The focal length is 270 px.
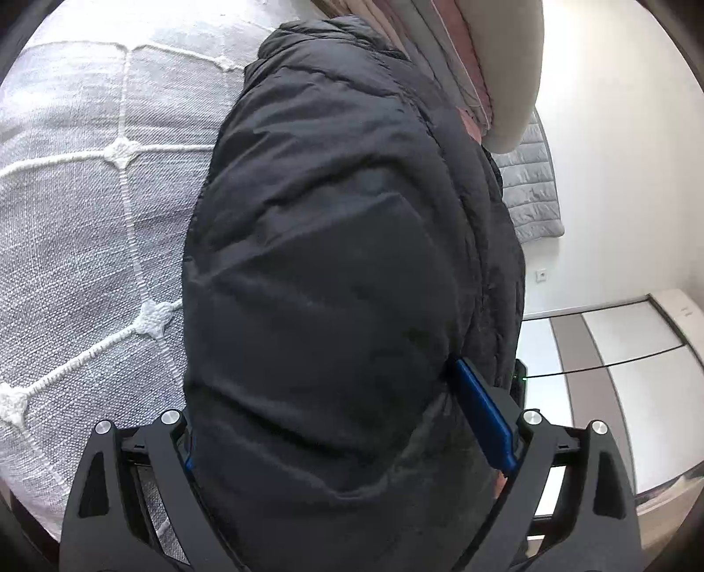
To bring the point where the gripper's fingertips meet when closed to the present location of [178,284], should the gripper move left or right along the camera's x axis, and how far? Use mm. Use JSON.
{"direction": "left", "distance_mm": 188}

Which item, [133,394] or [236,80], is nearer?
[133,394]

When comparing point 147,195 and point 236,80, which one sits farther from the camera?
point 236,80

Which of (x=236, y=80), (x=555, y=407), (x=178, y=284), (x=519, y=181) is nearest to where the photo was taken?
(x=178, y=284)

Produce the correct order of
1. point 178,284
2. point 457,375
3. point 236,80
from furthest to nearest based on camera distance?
point 236,80 > point 178,284 > point 457,375

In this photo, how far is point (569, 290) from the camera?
172.4 centimetres

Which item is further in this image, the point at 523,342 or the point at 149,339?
the point at 523,342

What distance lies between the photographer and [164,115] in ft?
0.749

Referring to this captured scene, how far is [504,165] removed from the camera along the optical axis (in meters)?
1.542

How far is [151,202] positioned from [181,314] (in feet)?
0.425

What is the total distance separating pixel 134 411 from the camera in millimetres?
184

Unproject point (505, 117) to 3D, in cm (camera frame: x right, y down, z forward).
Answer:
(44.2, -48.4, 56.2)

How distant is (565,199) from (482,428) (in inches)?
86.65

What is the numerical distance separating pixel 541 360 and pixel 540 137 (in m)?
1.577

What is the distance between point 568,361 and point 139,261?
2.149m

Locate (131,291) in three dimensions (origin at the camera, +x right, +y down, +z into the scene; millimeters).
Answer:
(-216, 3, 206)

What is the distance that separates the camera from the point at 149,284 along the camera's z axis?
0.225 meters

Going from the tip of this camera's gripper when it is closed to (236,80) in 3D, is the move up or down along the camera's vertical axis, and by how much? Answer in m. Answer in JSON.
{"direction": "up", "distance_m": 0.389}

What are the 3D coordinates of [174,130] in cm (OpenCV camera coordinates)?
(-22.1, -19.9, 24.6)

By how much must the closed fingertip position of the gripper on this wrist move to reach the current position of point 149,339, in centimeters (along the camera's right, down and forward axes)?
(-20.3, 1.7, 8.8)

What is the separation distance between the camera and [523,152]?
143.4 cm

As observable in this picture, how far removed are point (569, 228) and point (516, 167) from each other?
0.641m

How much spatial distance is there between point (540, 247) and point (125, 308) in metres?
2.316

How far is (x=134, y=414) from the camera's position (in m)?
0.183

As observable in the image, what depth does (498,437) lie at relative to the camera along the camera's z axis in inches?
2.74

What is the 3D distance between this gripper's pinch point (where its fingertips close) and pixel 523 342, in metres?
2.184

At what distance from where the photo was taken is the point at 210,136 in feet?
0.974
